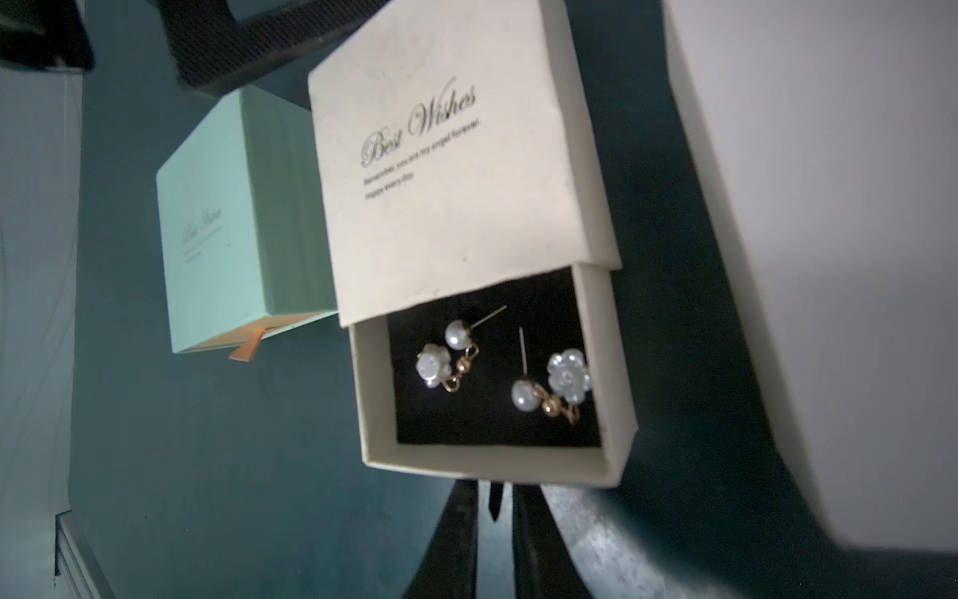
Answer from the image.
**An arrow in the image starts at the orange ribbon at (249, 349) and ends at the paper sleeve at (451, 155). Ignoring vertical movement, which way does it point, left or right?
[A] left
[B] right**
B

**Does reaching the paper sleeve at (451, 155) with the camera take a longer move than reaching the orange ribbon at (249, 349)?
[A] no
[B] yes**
A

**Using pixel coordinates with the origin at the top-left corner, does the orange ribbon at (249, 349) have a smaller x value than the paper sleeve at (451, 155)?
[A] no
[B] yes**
B

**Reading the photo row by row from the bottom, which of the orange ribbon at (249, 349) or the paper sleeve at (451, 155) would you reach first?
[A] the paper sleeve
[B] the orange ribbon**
B

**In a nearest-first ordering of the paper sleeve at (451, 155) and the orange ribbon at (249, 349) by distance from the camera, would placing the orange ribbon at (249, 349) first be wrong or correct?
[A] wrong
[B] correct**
A

